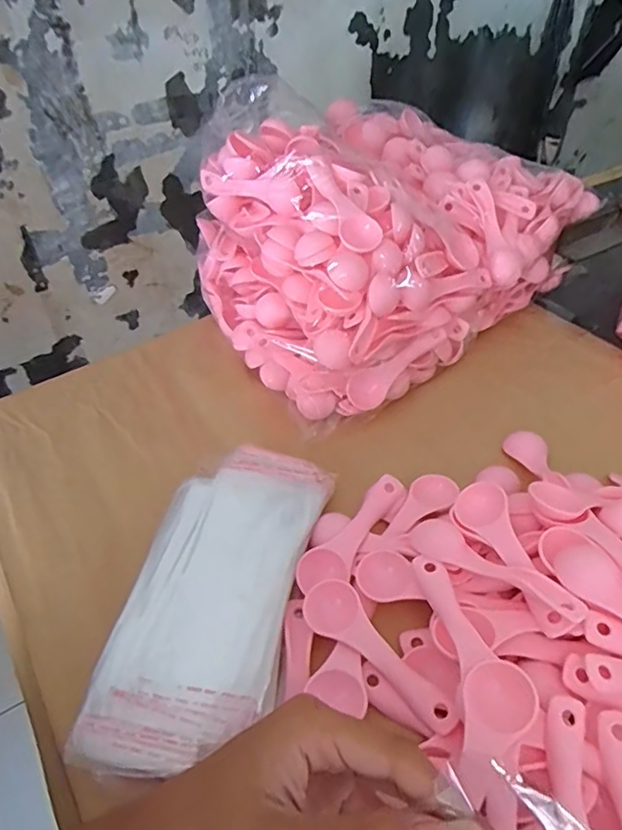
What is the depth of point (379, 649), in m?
0.331
